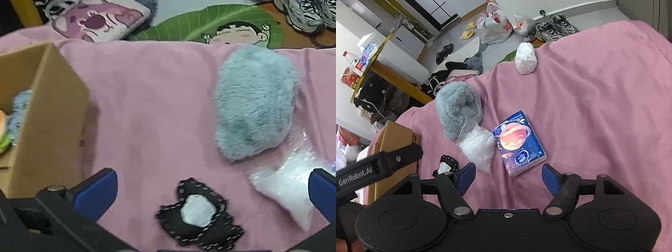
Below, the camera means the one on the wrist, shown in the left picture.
<question>How long is the fluffy grey-blue plush at x=255, y=102 at its longest point? Tell me briefly.</question>
<answer>9.9 centimetres end to end.</answer>
<question>Do you know how wide the fluffy grey-blue plush at x=255, y=102 is? Tell me briefly.</question>
<answer>Just about 7.0 centimetres.</answer>
<question>Which is closer to where the photo was taken from, the cardboard box at x=50, y=121 or the pink cushion at x=100, y=19? Answer in a sentence.</question>
<answer>That would be the cardboard box.</answer>
<question>How far into the scene is the black patch toy at x=198, y=212, counting from the camera? Tell me briefly.</question>
<answer>Depth: 23.2 centimetres.</answer>
